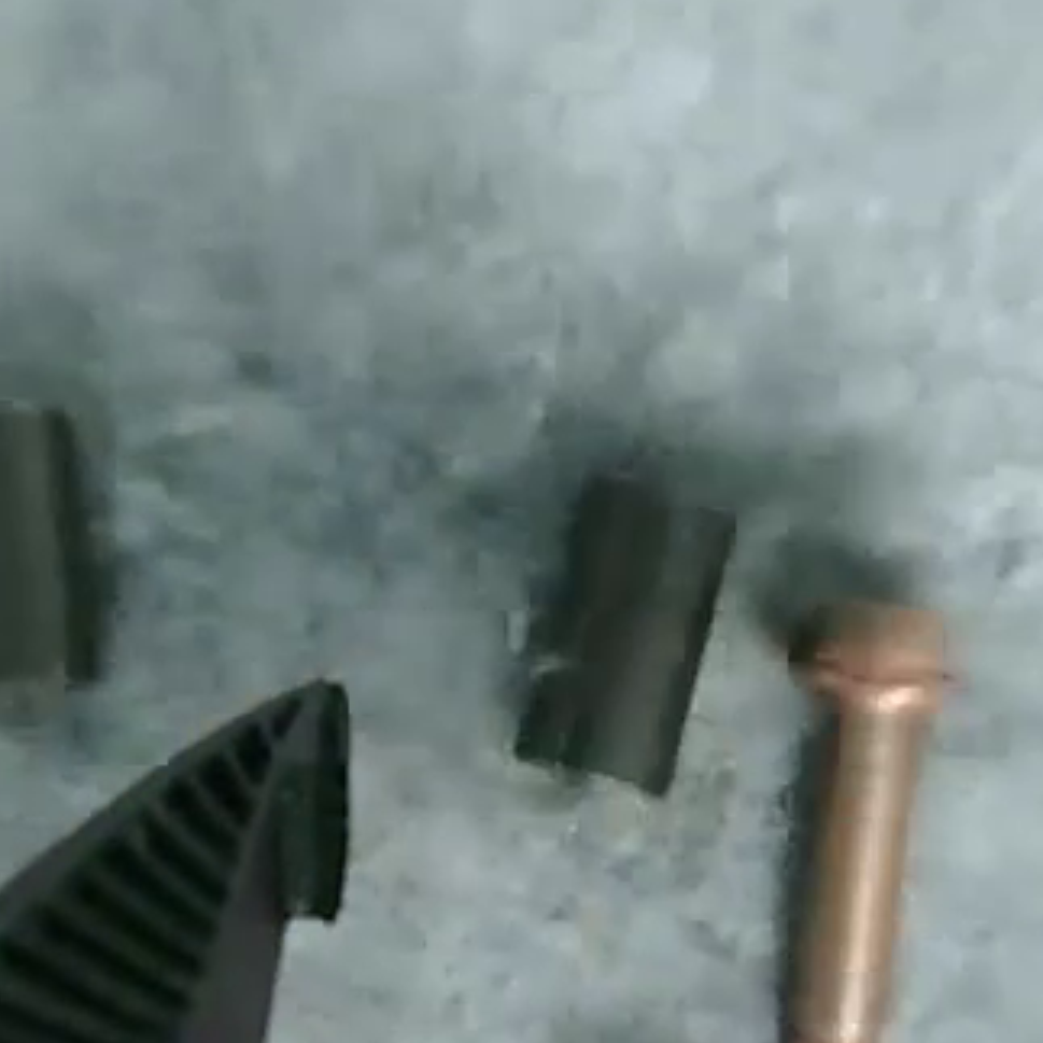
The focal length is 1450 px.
The true length of the sleeve, not its pixel size, is 3.6 cm.
To fit around the sleeve, the fingers should spread 2.0 cm.
The sleeve has a depth from the camera of 15.7 cm.
Looking through the camera, the bolt is about 15.2 cm away.
